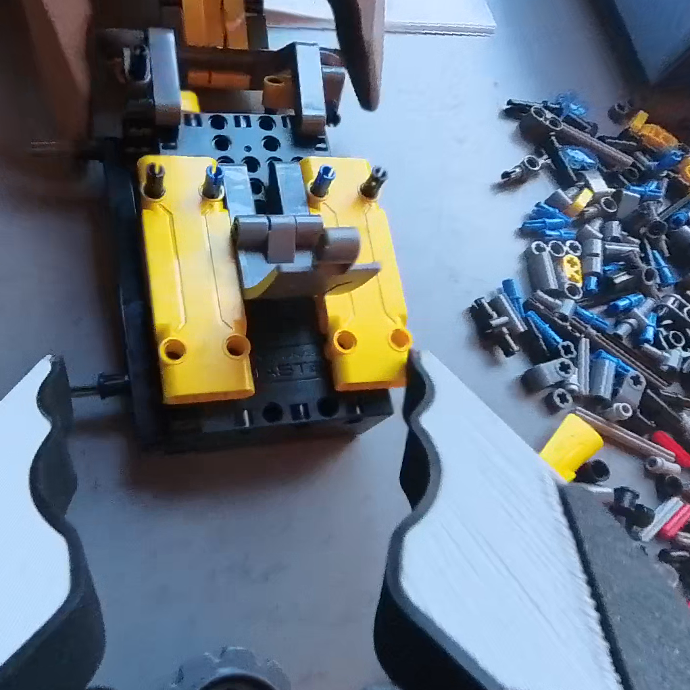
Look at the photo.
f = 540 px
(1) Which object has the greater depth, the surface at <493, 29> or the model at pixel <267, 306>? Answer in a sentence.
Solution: It would be the surface at <493, 29>.
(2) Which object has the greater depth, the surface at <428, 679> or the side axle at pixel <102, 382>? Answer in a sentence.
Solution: It would be the side axle at pixel <102, 382>.
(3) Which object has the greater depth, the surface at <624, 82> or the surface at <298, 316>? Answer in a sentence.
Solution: It would be the surface at <624, 82>.
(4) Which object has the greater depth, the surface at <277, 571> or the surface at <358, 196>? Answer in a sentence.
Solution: It would be the surface at <358, 196>.
